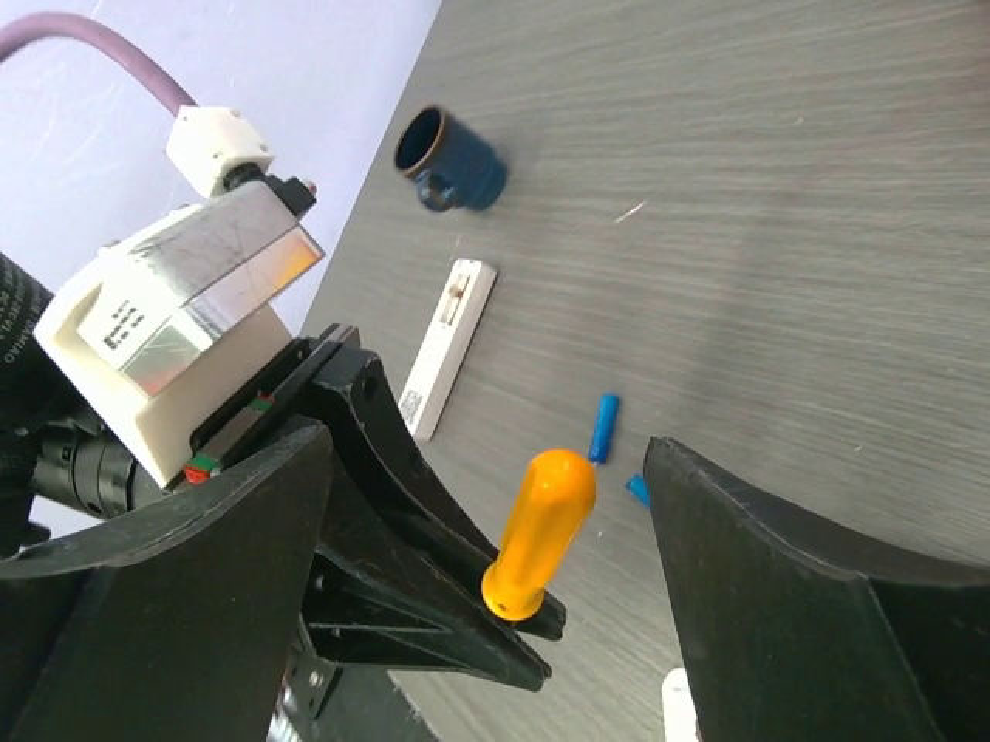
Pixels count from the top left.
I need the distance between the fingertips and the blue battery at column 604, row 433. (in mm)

224

